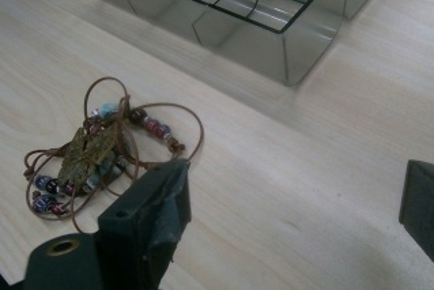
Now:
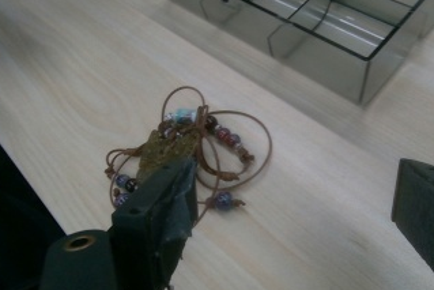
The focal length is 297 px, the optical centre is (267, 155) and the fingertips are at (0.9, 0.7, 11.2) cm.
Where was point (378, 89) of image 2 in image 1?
[309, 69]
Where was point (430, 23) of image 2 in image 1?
[355, 5]
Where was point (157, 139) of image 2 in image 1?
[80, 136]
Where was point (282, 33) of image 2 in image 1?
[207, 19]
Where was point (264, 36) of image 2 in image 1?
[189, 23]
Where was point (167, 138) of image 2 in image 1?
[90, 134]
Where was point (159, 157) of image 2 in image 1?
[82, 153]
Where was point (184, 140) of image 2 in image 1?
[105, 133]
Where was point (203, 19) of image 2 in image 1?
[135, 16]
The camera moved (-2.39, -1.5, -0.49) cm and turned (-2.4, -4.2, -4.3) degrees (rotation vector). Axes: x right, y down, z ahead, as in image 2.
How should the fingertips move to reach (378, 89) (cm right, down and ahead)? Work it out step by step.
Same point in image 1: (309, 69)
Lens distortion: small
Without the rotation = (309, 69) rotated by (2.4, 4.2, 4.3) degrees = (339, 58)
Disparity in x = 339 − 378 = -39 px
Pixels from centre = 339 − 267 = 72 px
Depth = (focal length × move right − pixels from centre × move ahead) / disparity = (297 × (-2.39) − 72 × (-0.49)) / (-39) = (-709.83 − (-35.28)) / (-39) = -674.55 / (-39) = 17.3 cm
Right of the camera = (x − centre x) × depth / focal length = (378 − 267) × 17.3 / 297 = 6.5 cm
Down from the camera = (y − centre y) × depth / focal length = (89 − 155) × 17.3 / 297 = -3.8 cm
From the fingertips = (right, down, depth) − fingertips = (6.5, -3.8, 17.3) − (0.9, 0.7, 11.2) = (5.6, -4.5, 6.1) cm
Is that point where the fingertips would close? no
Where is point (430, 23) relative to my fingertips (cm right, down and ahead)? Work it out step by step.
Same point in image 1: (355, 5)
Lens distortion: small
Without the rotation = (355, 5) rotated by (2.4, 4.2, 4.3) degrees = (394, -7)
Disparity in x = 394 − 430 = -36 px
Pixels from centre = 394 − 267 = 127 px
Depth = (focal length × move right − pixels from centre × move ahead) / disparity = (297 × (-2.39) − 127 × (-0.49)) / (-36) = (-709.83 − (-62.23)) / (-36) = -647.6 / (-36) = 18.0 cm
Right of the camera = (x − centre x) × depth / focal length = (430 − 267) × 18.0 / 297 = 9.9 cm
Down from the camera = (y − centre y) × depth / focal length = (23 − 155) × 18.0 / 297 = -8.0 cm
From the fingertips = (right, down, depth) − fingertips = (9.9, -8.0, 18.0) − (0.9, 0.7, 11.2) = (9.0, -8.7, 6.8) cm
Is that point where the fingertips would close? no
